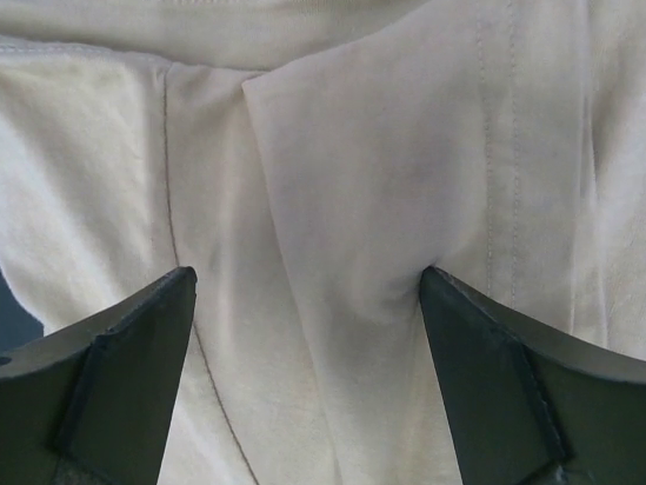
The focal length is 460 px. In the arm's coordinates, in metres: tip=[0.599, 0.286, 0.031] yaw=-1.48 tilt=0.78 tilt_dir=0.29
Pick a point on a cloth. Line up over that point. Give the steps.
Cloth: at (308, 118)
Spot straight below the gripper: (308, 275)
Error right in the image ≈ 0.001 m
Error up in the image ≈ 0.051 m
Image right, in the arm's axes = (cos(yaw), sin(yaw)) = (cos(-1.48), sin(-1.48)) = (0.091, -0.996)
Image up, in the arm's axes = (-sin(yaw), cos(yaw)) = (0.996, 0.091)
Move = error right · image right + error up · image up = 0.001 · (0.091, -0.996) + 0.051 · (0.996, 0.091) = (0.051, 0.004) m
Goal = tip + move = (0.599, 0.286) + (0.051, 0.004) = (0.650, 0.290) m
Length of the move = √(0.051² + 0.004²) = 0.051 m
Lined up already (within 0.02 m)? 0.051 ≥ 0.02, so no
